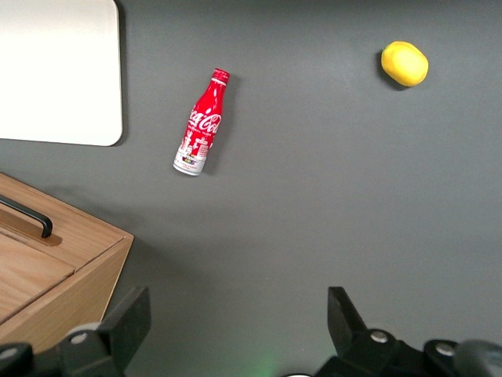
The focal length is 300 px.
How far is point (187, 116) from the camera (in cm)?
56.2
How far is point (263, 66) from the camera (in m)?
0.534
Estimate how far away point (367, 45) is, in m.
0.514
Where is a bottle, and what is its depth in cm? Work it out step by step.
Pixel: (205, 119)
Edge pixels: (186, 172), (222, 70)
Apparent size = sqrt((222 - 186)^2 + (172 - 70)^2) = 108 px
Real size: about 18.6 cm
Depth = focal length * real size / apparent size = 300 * 18.6 / 108 = 51.7 cm
